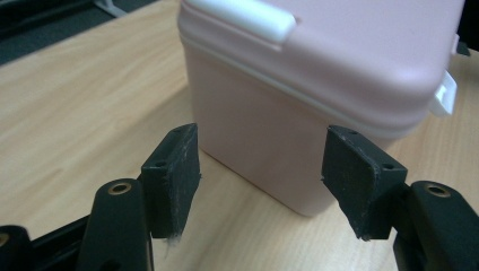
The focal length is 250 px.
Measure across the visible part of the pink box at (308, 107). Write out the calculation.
True span ~ 19.2 cm
Edge pixels: (193, 107), (451, 107)
Span in pixels = 451 - 193 = 258 px
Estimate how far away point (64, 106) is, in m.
0.283
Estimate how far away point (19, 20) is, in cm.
148.0
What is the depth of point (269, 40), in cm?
12.7
